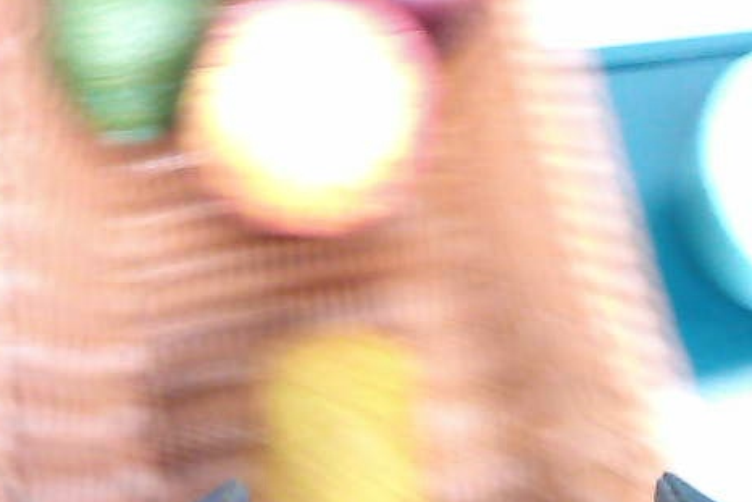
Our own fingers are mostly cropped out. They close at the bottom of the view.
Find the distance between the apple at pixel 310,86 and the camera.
About 23 cm.
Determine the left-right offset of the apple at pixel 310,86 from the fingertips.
Approximately 5 cm to the left.
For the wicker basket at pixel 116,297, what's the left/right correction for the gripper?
My estimate is 12 cm to the left.
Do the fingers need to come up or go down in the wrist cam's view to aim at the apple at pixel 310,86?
Up, in the image.
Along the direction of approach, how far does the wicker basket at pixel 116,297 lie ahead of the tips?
15 cm more.
